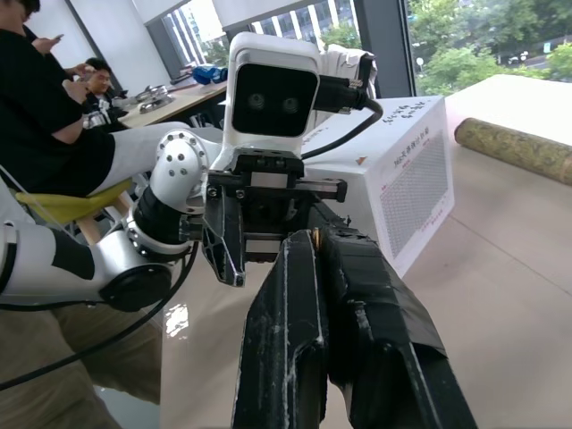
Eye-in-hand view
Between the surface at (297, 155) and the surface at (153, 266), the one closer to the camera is the surface at (297, 155).
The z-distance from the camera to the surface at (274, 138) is 184 millimetres.
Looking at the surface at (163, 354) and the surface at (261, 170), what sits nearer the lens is the surface at (261, 170).
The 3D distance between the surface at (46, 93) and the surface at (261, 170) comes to 1057 millimetres.
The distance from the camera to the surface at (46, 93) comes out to 967 millimetres.
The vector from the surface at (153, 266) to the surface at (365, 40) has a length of 898 millimetres.
